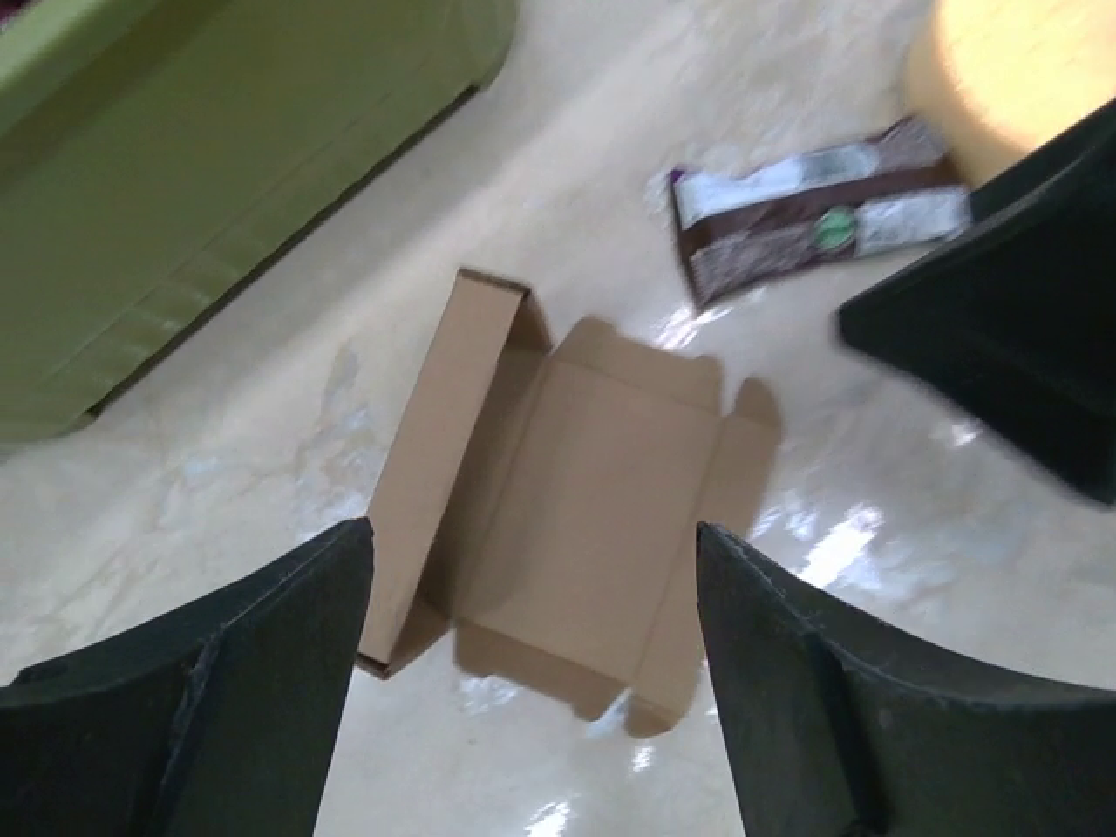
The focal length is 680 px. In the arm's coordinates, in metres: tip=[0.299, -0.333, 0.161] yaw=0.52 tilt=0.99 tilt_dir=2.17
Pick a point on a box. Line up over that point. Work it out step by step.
Box: pixel (548, 487)
Spot straight below the gripper: (587, 528)
Gap right in the image ≈ -0.018 m
Gap up in the image ≈ 0.017 m
Image right, in the arm's axes = (cos(yaw), sin(yaw)) = (cos(0.52), sin(0.52)) = (0.868, 0.497)
Image up, in the arm's axes = (-sin(yaw), cos(yaw)) = (-0.497, 0.868)
Move = gap right * image right + gap up * image up = -0.018 * (0.868, 0.497) + 0.017 * (-0.497, 0.868) = (-0.024, 0.006) m
New position = tip + move = (0.299, -0.333) + (-0.024, 0.006) = (0.275, -0.327) m
Length of the move = sqrt((-0.024)^2 + 0.006^2) = 0.025 m
Already lined up (within 0.02 m)? 0.025 >= 0.02, so no
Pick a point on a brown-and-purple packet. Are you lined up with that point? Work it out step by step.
Brown-and-purple packet: pixel (881, 192)
Spot straight below the gripper: (587, 528)
Gap right in the image ≈ 0.122 m
Gap up in the image ≈ 0.135 m
Image right, in the arm's axes = (cos(yaw), sin(yaw)) = (cos(0.52), sin(0.52)) = (0.868, 0.497)
Image up, in the arm's axes = (-sin(yaw), cos(yaw)) = (-0.497, 0.868)
Move = gap right * image right + gap up * image up = 0.122 * (0.868, 0.497) + 0.135 * (-0.497, 0.868) = (0.039, 0.178) m
New position = tip + move = (0.299, -0.333) + (0.039, 0.178) = (0.338, -0.155) m
Length of the move = sqrt(0.039^2 + 0.178^2) = 0.182 m
Lined up (within 0.02 m)? 0.182 >= 0.02, so no
